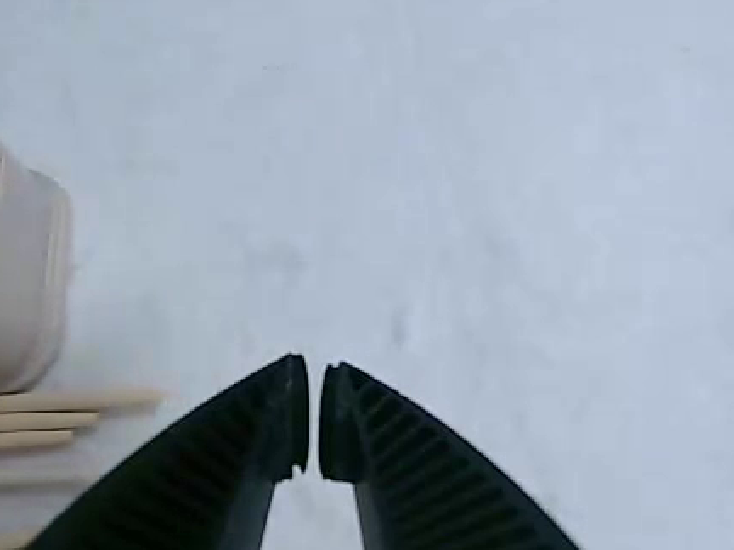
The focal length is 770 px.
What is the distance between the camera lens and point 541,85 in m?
0.26

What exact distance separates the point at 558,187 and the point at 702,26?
79 millimetres

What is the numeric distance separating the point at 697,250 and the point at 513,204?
57 mm

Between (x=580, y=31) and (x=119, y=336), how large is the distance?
0.18 m

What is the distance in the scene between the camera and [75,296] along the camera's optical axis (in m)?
0.24

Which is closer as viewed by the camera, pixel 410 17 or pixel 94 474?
pixel 94 474

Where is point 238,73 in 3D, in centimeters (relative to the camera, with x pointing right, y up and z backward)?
(-4.4, 6.9, -26.2)

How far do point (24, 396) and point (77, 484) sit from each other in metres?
0.03

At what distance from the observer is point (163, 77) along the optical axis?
0.26 m

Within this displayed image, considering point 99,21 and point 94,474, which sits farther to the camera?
point 99,21

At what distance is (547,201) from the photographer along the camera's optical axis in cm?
24.9

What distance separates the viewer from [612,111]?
10.18 inches

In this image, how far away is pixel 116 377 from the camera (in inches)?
9.12

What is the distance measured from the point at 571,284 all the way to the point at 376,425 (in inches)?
5.43

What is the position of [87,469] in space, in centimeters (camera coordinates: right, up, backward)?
(-8.2, -5.7, -22.4)

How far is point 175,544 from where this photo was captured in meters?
0.09

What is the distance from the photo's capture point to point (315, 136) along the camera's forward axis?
25.5 centimetres

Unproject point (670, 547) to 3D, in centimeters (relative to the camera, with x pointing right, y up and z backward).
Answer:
(8.5, -7.6, -22.0)

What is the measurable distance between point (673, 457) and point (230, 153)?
0.540ft

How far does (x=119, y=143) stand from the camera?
0.25m
